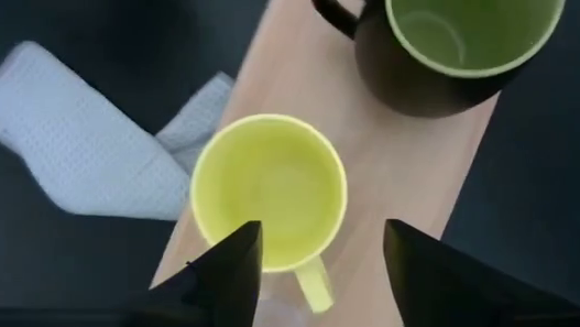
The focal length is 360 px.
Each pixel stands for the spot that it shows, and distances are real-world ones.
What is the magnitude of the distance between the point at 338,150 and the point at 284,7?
12.6 cm

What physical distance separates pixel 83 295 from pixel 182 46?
0.256 meters

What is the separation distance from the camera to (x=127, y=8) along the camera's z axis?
0.347 meters

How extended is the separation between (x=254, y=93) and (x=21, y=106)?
0.228 m

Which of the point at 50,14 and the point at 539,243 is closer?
the point at 539,243

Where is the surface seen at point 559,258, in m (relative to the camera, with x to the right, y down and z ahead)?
(0.236, 0.083, 0.308)

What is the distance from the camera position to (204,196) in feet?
0.667

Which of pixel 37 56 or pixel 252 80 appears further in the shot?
pixel 37 56

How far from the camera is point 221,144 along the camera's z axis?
203 mm

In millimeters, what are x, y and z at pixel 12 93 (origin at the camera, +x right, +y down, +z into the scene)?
(-263, -67, 335)

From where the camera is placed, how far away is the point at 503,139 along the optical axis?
1.042 ft

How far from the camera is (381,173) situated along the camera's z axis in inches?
11.10

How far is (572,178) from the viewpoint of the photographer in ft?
1.023

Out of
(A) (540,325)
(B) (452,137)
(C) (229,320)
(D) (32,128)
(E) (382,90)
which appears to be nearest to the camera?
(A) (540,325)

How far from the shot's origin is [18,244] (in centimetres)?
34.0

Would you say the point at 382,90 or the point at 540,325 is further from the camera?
the point at 382,90

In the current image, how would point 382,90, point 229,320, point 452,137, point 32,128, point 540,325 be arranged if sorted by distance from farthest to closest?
point 32,128 > point 452,137 > point 382,90 > point 229,320 > point 540,325

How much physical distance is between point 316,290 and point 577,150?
276 millimetres

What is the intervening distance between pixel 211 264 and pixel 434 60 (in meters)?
0.245

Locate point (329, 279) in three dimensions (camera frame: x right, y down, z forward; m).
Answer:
(0.031, 0.091, 0.279)

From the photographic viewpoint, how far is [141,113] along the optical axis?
340mm

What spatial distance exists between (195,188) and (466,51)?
211mm

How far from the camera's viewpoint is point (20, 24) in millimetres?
352
